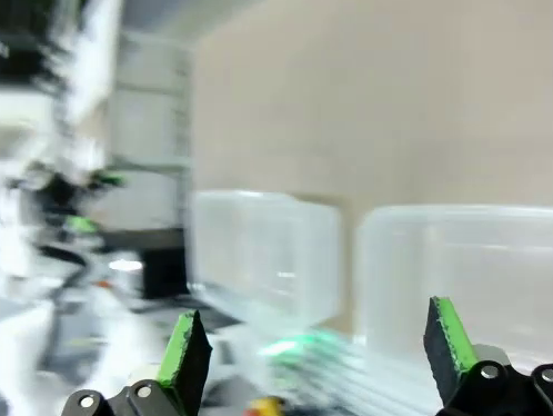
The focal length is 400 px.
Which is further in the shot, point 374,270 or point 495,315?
point 374,270

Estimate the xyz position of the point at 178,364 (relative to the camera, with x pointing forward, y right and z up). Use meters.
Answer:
(0.117, -0.031, -0.049)

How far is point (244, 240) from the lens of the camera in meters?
0.821

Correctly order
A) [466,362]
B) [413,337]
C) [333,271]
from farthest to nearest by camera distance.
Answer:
[333,271], [413,337], [466,362]

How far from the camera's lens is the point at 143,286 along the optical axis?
1860 millimetres

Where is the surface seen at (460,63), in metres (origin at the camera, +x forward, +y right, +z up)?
(0.429, 0.219, 0.175)

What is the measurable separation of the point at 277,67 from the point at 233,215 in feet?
1.053

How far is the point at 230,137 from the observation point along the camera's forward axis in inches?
33.43

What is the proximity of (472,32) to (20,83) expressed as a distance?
450.7 centimetres

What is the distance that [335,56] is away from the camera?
595mm

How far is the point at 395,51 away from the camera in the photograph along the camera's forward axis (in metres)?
0.504

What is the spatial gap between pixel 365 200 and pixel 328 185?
3.13 inches

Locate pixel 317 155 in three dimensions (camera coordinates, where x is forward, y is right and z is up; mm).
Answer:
(639, 64, 85)

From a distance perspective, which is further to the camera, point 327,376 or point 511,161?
point 327,376

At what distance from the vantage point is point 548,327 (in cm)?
34.9

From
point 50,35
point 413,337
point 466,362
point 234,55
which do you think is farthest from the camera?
point 50,35

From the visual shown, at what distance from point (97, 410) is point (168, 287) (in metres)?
1.920

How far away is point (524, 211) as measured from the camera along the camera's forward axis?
14.78 inches

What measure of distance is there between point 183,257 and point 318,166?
57.23 inches

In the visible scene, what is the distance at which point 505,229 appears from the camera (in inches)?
15.53

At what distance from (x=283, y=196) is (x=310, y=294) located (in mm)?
177

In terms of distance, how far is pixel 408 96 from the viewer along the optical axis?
493mm

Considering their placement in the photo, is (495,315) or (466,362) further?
(495,315)
